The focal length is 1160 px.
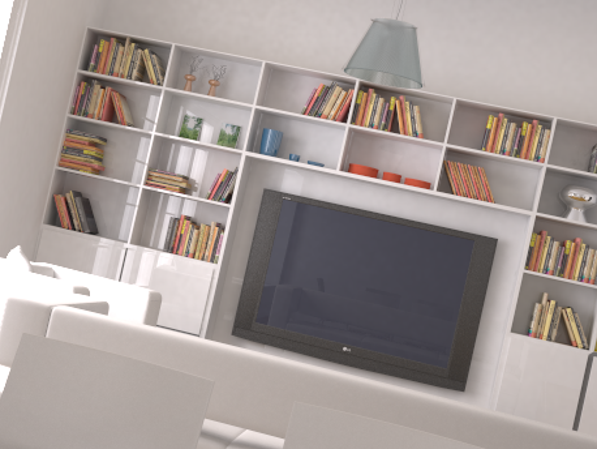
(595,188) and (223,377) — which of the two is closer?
(223,377)

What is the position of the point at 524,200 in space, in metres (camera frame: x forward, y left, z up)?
(8.10, -1.55, 0.17)

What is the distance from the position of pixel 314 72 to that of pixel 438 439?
568 centimetres

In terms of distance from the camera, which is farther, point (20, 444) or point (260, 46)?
point (260, 46)

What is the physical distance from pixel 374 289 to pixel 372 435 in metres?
5.51

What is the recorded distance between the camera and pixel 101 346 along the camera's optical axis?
13.8 ft

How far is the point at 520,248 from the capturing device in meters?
8.09

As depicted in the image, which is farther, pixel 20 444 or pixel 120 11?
pixel 120 11

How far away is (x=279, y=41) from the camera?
27.7ft

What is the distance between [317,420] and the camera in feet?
8.55

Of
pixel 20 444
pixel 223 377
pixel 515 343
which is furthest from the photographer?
pixel 515 343

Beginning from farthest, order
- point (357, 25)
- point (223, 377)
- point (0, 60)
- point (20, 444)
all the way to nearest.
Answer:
point (357, 25), point (0, 60), point (223, 377), point (20, 444)

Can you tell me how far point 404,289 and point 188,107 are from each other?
204 cm

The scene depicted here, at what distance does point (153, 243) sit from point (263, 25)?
1.79 m

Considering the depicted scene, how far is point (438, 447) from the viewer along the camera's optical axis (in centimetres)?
259

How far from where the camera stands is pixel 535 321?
25.6ft

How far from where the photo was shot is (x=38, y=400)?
2.65m

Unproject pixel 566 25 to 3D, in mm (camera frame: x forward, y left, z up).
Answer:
(8208, -1863, 1390)

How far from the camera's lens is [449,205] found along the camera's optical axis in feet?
26.8

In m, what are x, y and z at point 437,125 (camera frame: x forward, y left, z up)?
(8.19, -0.97, 0.69)

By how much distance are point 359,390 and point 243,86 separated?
15.2 ft

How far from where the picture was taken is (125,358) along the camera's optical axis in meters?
2.70

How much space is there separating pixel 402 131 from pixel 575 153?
1195 millimetres
